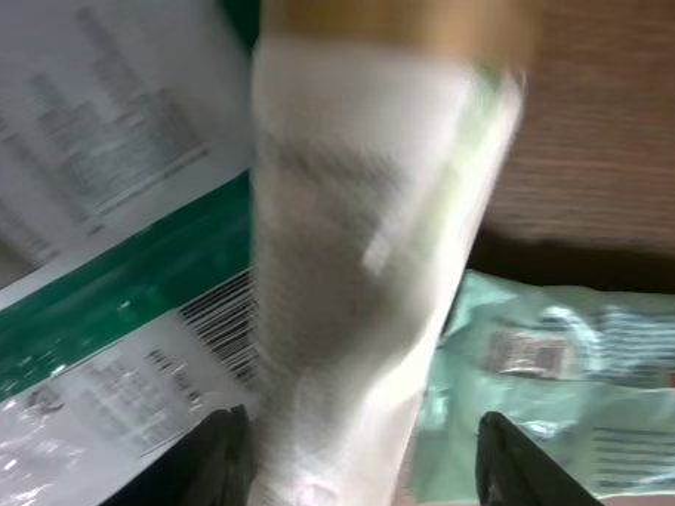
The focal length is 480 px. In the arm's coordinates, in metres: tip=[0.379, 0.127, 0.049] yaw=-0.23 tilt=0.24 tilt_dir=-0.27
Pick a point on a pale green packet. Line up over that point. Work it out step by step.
Pale green packet: at (612, 369)
Spot straight below the gripper: (336, 402)
Offset right in the picture ≈ 0.090 m
Offset up in the picture ≈ -0.019 m, after correcting for the viewing angle (in raw pixels, the point is above the landing spot)
Picture right, in the arm's axes = (cos(yaw), sin(yaw)) = (cos(-0.23), sin(-0.23)) = (0.974, -0.228)
Picture up, in the arm's axes = (-sin(yaw), cos(yaw)) = (0.228, 0.974)
Move = offset right × picture right + offset up × picture up = 0.090 × (0.974, -0.228) + (-0.019) × (0.228, 0.974) = (0.083, -0.039) m
Target = tip + move = (0.379, 0.127) + (0.083, -0.039) = (0.462, 0.088) m
Distance to move = √(0.083² + (-0.039)²) = 0.092 m
Already lined up (within 0.02 m)? 0.092 ≥ 0.02, so no
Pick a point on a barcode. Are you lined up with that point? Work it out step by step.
Barcode: at (216, 312)
Spot straight below the gripper: (336, 402)
Offset right in the picture ≈ -0.024 m
Offset up in the picture ≈ 0.010 m
Picture right, in the arm's axes = (cos(yaw), sin(yaw)) = (cos(-0.23), sin(-0.23)) = (0.974, -0.228)
Picture up, in the arm's axes = (-sin(yaw), cos(yaw)) = (0.228, 0.974)
Move = offset right × picture right + offset up × picture up = -0.024 × (0.974, -0.228) + 0.010 × (0.228, 0.974) = (-0.021, 0.015) m
Target = tip + move = (0.379, 0.127) + (-0.021, 0.015) = (0.358, 0.142) m
Distance to move = √((-0.021)² + 0.015²) = 0.026 m
Lined up (within 0.02 m)? 0.026 ≥ 0.02, so no
